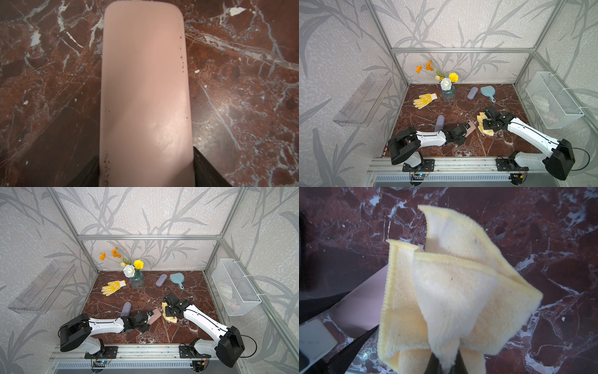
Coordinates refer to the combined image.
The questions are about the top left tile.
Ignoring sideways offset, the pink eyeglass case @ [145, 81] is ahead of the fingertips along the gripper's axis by 0.015 m.
